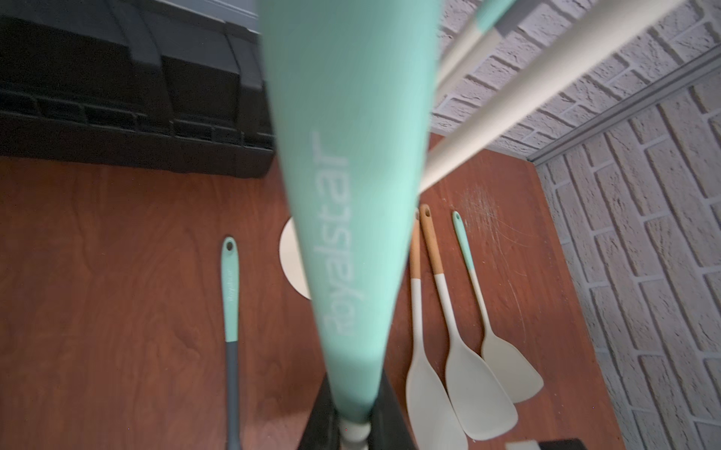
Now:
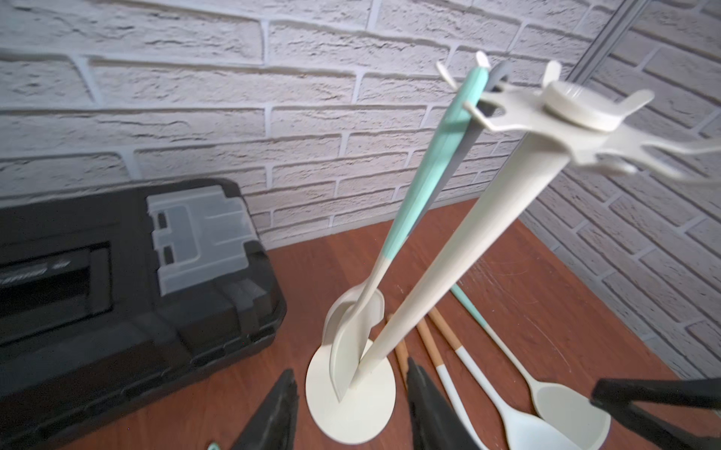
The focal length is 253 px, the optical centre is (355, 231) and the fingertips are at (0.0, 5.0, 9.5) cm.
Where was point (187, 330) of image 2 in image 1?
[176, 69]
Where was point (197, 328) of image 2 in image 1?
[188, 78]
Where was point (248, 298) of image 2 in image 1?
[256, 72]
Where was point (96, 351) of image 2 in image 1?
[52, 13]
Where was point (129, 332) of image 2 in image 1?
[100, 15]
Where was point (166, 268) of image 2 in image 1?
out of view
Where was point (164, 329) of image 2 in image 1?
[147, 43]
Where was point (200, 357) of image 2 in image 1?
[184, 125]
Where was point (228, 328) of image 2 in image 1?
[223, 109]
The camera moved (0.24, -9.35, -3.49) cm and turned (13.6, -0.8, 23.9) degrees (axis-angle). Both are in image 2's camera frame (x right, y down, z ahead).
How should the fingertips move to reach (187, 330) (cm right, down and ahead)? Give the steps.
Same point in image 1: (176, 69)
Lens distortion: small, but non-square pixels can throw off triangulation
Depth by eye ≈ 24.1 cm
Right of the camera ≈ -16.0 cm
Down from the camera ≈ 8.7 cm
From the fingertips = (right, down, depth) - fingertips = (-16.0, 8.7, 24.1) - (0.0, 5.0, 9.5) = (-16.0, 3.7, 14.6) cm
Between the fingers? no
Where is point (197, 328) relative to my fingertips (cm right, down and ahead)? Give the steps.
Same point in image 1: (188, 78)
Lens distortion: small, but non-square pixels can throw off triangulation
Depth by eye ≈ 24.7 cm
Right of the camera ≈ -15.4 cm
Down from the camera ≈ 8.8 cm
From the fingertips = (right, down, depth) - fingertips = (-15.4, 8.8, 24.7) - (0.0, 5.0, 9.5) = (-15.4, 3.8, 15.2) cm
Between the fingers? no
